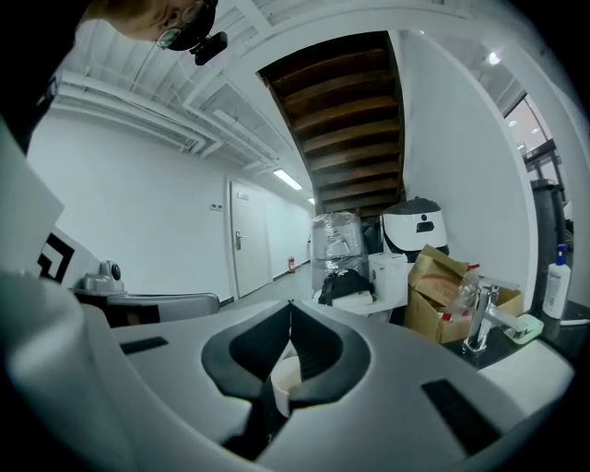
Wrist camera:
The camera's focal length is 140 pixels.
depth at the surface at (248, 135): 1.58 m
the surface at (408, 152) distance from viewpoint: 1.36 m
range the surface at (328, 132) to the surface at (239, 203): 1.80 m
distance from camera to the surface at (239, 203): 2.36 m
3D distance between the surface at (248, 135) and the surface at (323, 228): 1.55 m
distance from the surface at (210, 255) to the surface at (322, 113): 2.24 m
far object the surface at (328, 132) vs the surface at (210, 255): the surface at (210, 255)
